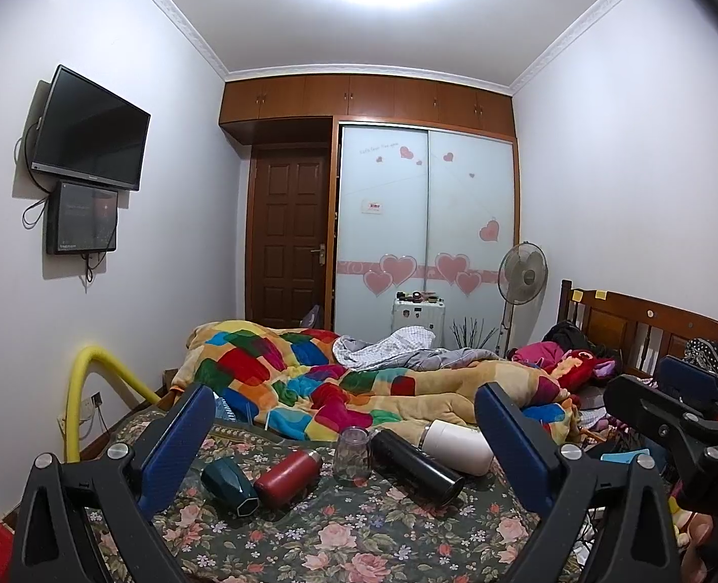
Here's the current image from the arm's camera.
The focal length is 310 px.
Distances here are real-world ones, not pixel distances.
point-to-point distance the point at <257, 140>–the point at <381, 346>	2.58 metres
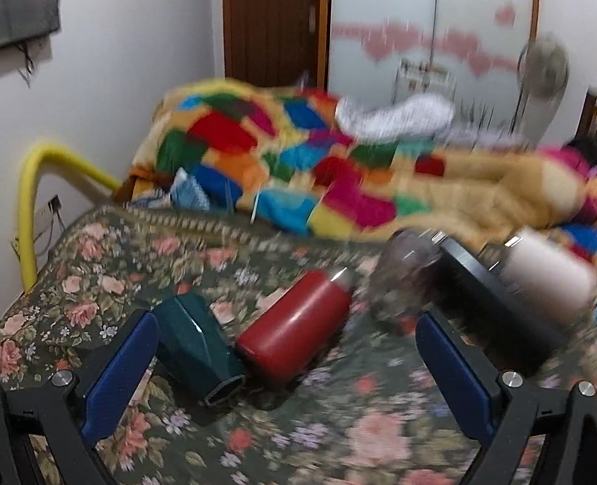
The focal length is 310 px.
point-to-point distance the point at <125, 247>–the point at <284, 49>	2.52 metres
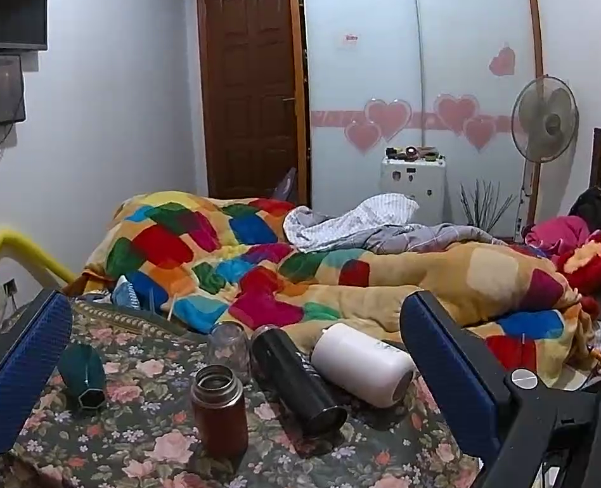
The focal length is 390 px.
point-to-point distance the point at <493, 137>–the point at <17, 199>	2.60 metres
